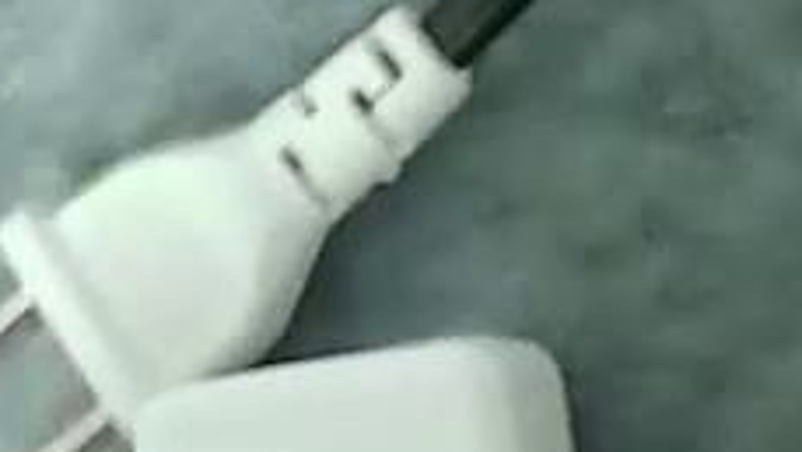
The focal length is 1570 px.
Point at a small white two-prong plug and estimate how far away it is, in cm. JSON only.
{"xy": [162, 278], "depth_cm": 12.5}
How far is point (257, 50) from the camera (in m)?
0.135
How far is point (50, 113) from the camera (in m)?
0.142
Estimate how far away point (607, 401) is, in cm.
12.4
